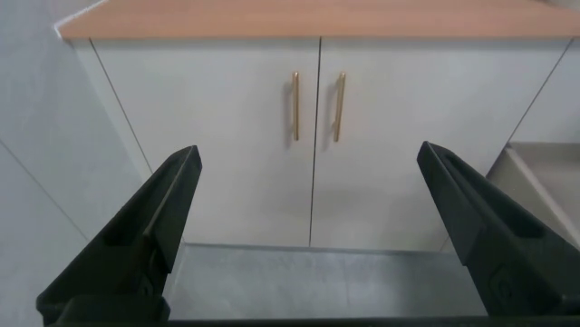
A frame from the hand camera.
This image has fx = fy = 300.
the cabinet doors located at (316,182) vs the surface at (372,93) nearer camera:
surface at (372,93)
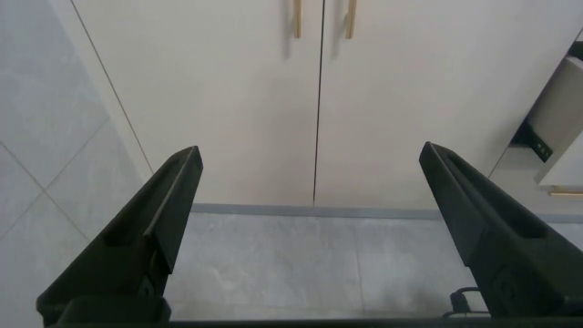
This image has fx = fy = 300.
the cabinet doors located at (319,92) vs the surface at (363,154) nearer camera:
cabinet doors located at (319,92)
